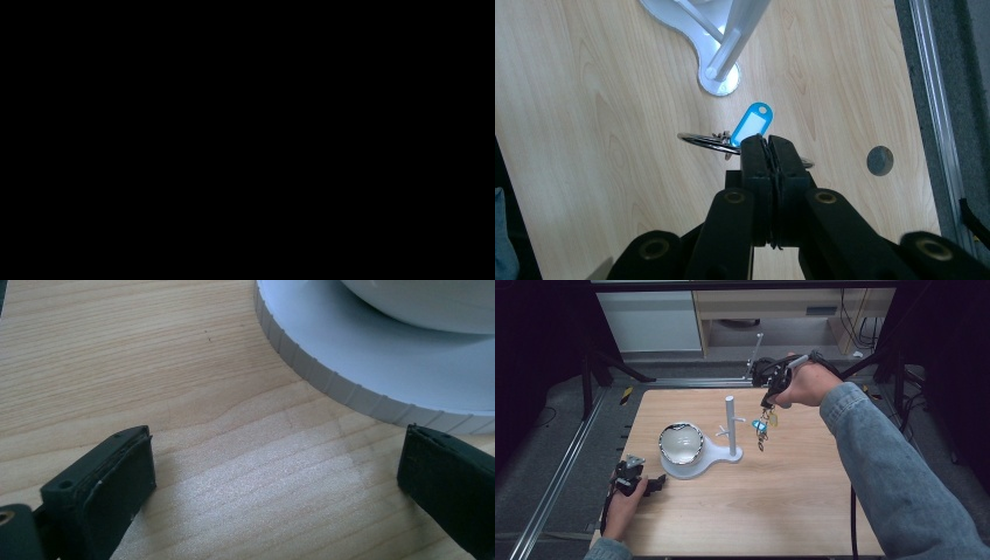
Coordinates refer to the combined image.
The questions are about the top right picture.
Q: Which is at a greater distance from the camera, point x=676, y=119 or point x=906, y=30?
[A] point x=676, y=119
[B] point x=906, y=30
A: [B]
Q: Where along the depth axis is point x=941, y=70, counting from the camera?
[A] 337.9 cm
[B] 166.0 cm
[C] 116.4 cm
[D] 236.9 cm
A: [C]
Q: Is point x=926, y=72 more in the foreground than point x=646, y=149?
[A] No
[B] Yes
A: [A]
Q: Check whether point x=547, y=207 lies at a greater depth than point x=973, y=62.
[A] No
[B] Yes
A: [A]
